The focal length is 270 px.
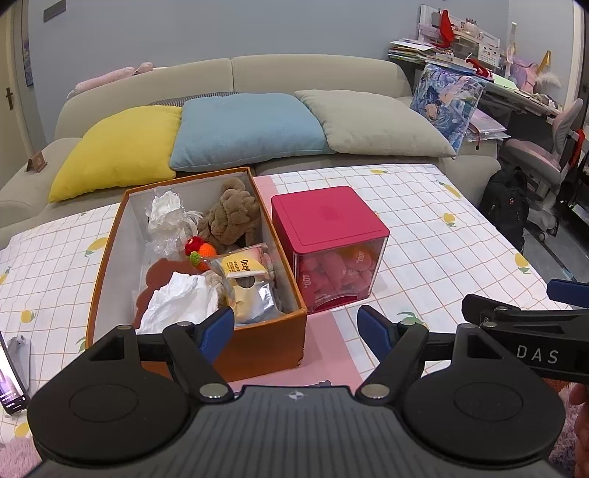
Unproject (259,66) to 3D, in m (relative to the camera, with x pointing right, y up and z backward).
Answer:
(-0.174, 0.858, -1.099)

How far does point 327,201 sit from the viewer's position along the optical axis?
349 millimetres

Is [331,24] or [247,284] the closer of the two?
[247,284]

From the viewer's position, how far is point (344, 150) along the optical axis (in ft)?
2.257

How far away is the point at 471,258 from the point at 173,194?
0.524 m

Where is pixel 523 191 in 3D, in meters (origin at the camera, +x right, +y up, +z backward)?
(0.957, 0.227, -0.840)

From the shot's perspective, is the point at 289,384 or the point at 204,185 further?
the point at 204,185

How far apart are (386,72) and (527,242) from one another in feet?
3.961

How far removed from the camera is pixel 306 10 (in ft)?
3.508

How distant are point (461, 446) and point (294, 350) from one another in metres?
0.242

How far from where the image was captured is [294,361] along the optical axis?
284 millimetres

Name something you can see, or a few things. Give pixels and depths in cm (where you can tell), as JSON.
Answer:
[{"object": "foil snack pouch", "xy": [249, 291], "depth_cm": 28.0}, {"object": "red lid", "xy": [330, 217], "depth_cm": 32.4}, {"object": "crinkly clear plastic bag", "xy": [166, 217]}, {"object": "brown plush toy", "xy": [232, 217], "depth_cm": 36.7}, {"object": "small crocheted orange-and-red fruit", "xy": [201, 249], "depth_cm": 38.2}, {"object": "orange box", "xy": [265, 342], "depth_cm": 23.8}]

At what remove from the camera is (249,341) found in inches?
9.01

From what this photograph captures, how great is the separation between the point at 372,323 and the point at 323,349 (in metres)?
0.220

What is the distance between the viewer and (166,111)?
0.757 m

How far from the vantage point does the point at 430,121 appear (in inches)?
34.65

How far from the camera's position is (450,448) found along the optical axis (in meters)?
0.036

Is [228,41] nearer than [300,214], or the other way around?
[300,214]
